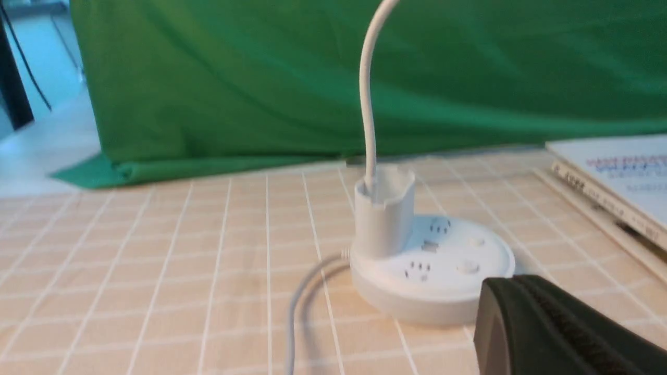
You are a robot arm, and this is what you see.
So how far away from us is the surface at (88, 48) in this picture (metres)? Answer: 0.573 m
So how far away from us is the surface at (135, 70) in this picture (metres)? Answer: 0.586 m
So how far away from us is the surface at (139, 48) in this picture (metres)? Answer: 0.575 m
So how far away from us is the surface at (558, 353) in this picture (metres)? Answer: 0.090 m
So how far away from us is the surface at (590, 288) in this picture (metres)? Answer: 0.392 m
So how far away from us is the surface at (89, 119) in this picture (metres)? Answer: 0.871 m
